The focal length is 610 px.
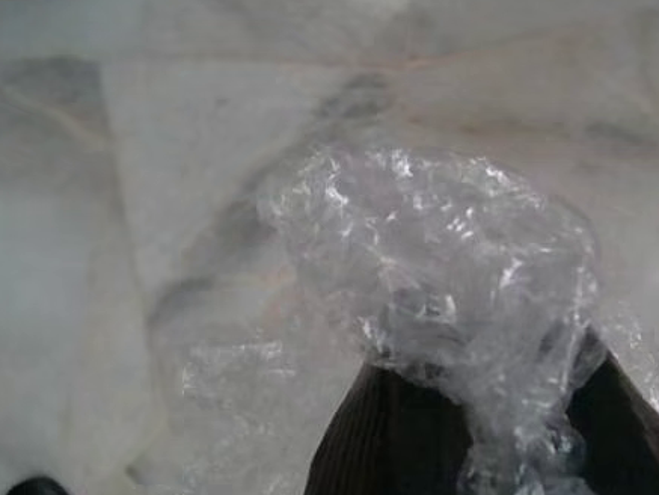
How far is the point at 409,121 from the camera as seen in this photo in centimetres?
71.5

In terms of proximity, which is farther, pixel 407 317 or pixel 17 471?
pixel 17 471

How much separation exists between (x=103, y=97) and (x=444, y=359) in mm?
762

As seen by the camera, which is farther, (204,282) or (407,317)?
(204,282)

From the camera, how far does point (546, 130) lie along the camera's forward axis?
71.2 cm

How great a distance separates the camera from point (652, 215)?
677mm

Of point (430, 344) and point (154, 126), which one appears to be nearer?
point (430, 344)

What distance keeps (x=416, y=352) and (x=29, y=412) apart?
0.718 metres

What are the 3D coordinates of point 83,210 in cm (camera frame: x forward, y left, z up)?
(72.0, 27.9, 4.2)

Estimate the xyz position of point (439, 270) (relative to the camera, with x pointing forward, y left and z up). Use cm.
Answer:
(7.3, -1.3, -0.3)

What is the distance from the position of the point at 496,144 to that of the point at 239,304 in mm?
349

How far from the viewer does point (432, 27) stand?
751 mm

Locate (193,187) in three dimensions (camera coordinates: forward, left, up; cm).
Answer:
(71.6, 15.4, 6.8)

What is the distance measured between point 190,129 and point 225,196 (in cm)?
9.3

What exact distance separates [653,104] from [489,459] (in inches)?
31.08

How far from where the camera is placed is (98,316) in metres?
0.696

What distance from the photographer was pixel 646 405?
0.209 ft

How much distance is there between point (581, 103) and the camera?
2.381 ft

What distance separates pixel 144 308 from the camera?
27.31 inches

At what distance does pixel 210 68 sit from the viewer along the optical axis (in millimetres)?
744

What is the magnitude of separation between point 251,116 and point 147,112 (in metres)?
0.123
